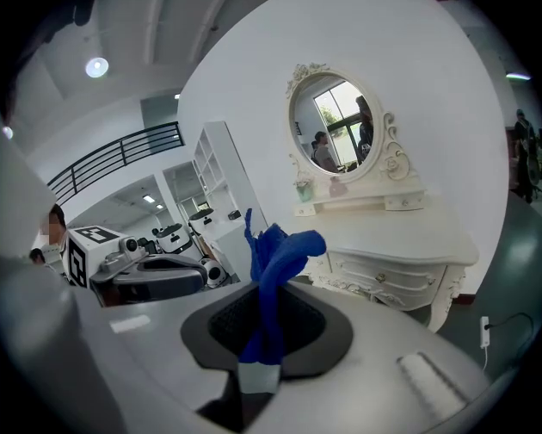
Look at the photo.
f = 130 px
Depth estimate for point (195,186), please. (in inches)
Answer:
It's about 126.3 in away.
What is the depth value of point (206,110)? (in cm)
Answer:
The depth is 135.4 cm.
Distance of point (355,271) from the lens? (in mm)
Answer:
About 396 mm from the camera.
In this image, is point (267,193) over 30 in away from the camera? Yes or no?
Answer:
Yes
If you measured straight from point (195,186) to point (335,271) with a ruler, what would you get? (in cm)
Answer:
375.0 cm
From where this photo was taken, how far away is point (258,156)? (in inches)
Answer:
I'd estimate 43.8 in.
